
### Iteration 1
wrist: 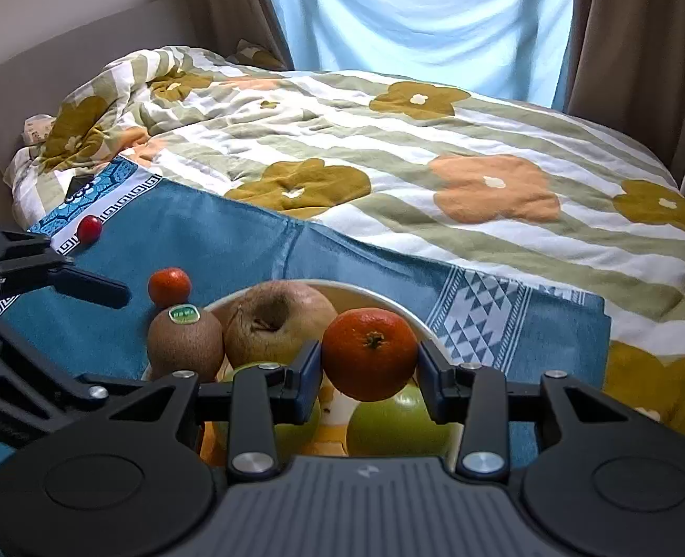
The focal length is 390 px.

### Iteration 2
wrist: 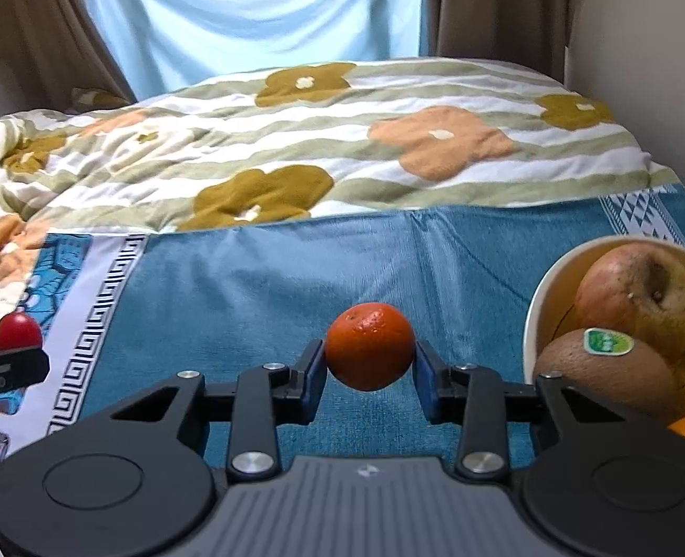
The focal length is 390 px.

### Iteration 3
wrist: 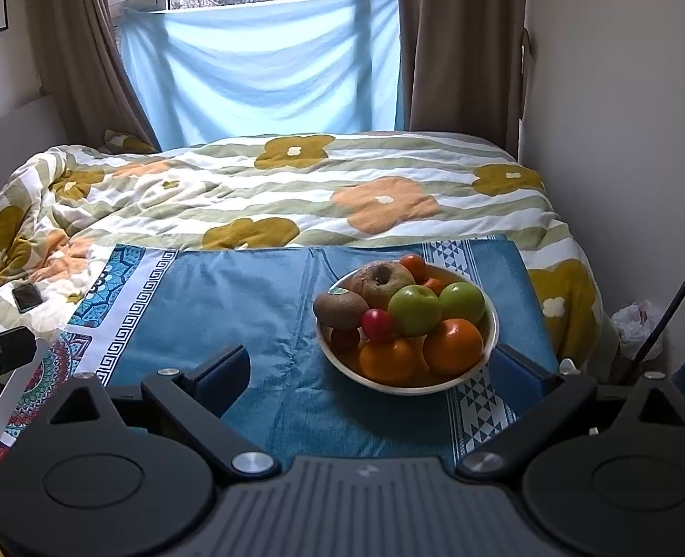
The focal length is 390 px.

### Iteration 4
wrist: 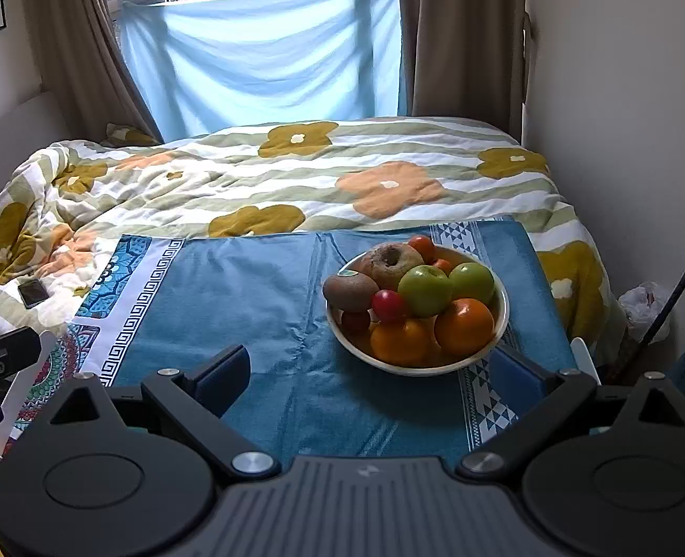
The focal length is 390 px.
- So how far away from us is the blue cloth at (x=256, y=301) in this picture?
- 0.491m
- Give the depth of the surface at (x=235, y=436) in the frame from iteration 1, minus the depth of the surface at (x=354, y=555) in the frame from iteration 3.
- 0.028m
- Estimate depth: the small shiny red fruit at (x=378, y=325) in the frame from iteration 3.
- 0.375m
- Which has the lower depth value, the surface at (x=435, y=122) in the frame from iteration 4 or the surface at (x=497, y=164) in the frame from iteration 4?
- the surface at (x=497, y=164) in the frame from iteration 4
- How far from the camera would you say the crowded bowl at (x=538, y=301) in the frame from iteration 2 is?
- 0.185m
